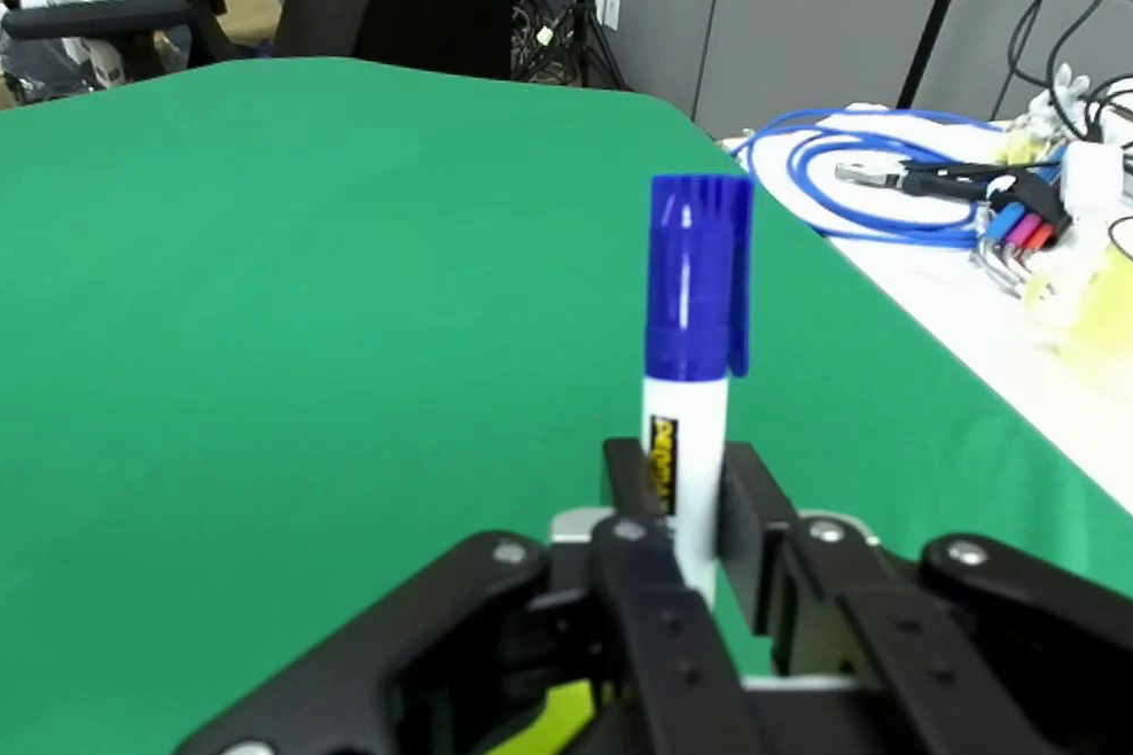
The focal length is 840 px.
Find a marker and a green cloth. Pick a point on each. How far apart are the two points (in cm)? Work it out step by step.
Marker: pixel (698, 201), depth ~ 15.4 cm
Green cloth: pixel (220, 304), depth ~ 49.1 cm
Difference in the image plane ~ 21.4 cm
Depth difference = 49.1 - 15.4 = 33.7 cm
Distance = sqrt(difference in the image plane**2 + depth difference**2) = sqrt(21.4**2 + 33.7**2) = 39.9 cm
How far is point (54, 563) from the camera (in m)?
0.343
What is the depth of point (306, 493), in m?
0.381
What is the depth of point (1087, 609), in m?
0.107
